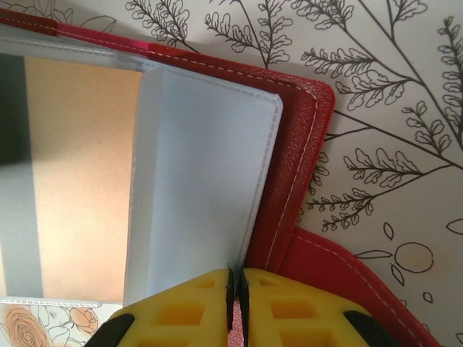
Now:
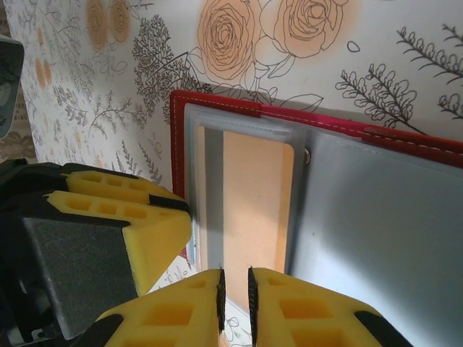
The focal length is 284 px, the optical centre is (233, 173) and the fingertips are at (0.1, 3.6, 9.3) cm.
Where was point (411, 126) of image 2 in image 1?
[188, 46]
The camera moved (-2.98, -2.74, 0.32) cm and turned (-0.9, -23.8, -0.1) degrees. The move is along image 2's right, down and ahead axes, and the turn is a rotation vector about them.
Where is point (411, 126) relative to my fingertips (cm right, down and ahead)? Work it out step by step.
In image 1: (188, 46)
Lens distortion: small
With the camera's turn undone = (188, 46) rotated by (0.9, 23.8, 0.1) degrees = (308, 38)
Parallax in x = 308 - 411 = -103 px
Pixels from centre = 308 - 233 = 75 px
Depth = (focal length · move right - pixels from centre · move ahead) / parallax = (284 · (-2.98) - 75 · 0.32) / (-103) = (-846.32 - 24) / (-103) = -870.32 / (-103) = 8.4 cm
Right of the camera = (x - centre x) · depth / focal length = (411 - 233) · 8.4 / 284 = 5.3 cm
Down from the camera = (y - centre y) · depth / focal length = (126 - 173) · 8.4 / 284 = -1.4 cm
Offset = (right, down, depth) - fingertips = (5.3, -1.4, 8.4) - (0.1, 3.6, 9.3) = (5.2, -5.0, -0.9) cm
If I closed now, would that point be between the fingertips? no
